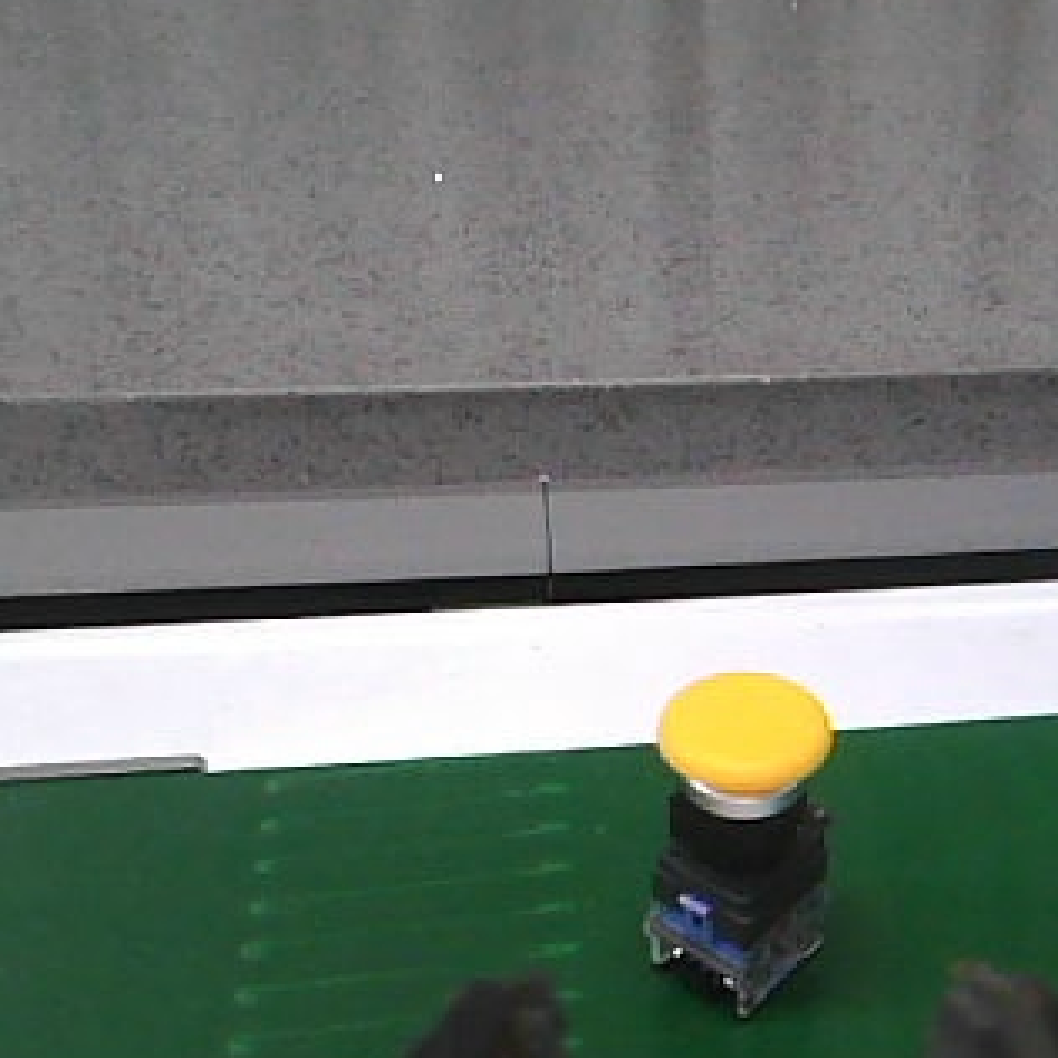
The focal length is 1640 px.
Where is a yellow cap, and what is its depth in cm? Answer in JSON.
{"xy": [738, 731], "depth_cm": 35.3}
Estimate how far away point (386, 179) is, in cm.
71.2
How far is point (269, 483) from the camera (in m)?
0.59
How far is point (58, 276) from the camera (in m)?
0.63
